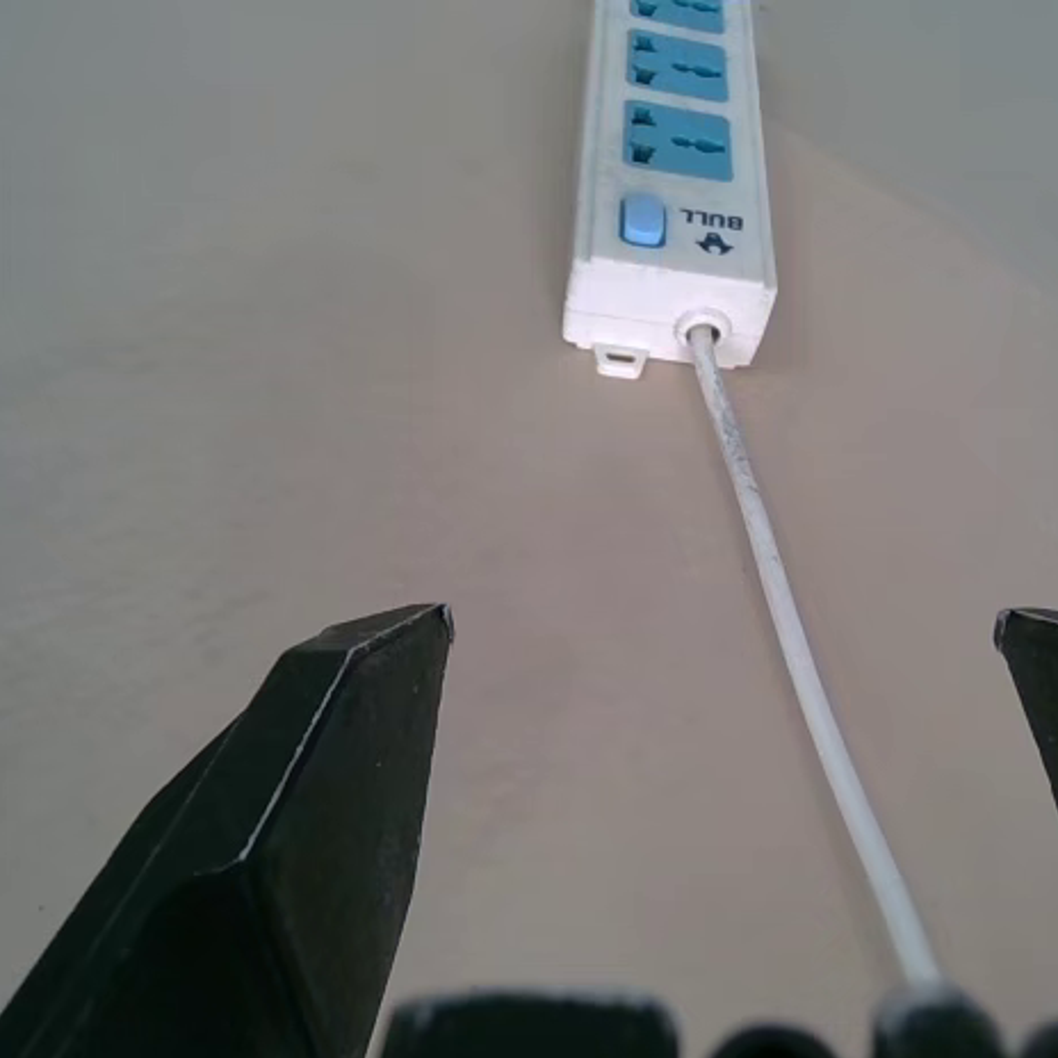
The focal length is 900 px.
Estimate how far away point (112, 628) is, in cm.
20.0
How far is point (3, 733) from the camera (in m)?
0.183
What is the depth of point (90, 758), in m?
0.185
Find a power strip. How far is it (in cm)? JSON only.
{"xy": [671, 245], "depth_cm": 24.3}
